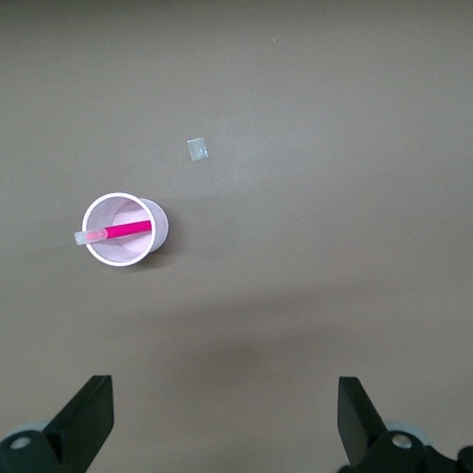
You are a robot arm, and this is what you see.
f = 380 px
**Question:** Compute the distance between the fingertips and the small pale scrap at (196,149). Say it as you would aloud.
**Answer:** four hundred twenty-six millimetres

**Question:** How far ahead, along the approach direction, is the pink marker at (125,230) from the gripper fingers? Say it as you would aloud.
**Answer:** three hundred forty-two millimetres

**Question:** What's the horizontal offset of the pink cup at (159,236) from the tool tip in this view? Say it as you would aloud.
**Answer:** one hundred thirteen millimetres to the left

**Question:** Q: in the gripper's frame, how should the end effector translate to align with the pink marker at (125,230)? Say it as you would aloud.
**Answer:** one hundred fifty-six millimetres to the left, forty-six millimetres up

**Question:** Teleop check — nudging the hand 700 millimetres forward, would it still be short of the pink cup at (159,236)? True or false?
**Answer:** false

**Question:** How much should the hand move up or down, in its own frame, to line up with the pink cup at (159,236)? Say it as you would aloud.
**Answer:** thirty-seven millimetres up

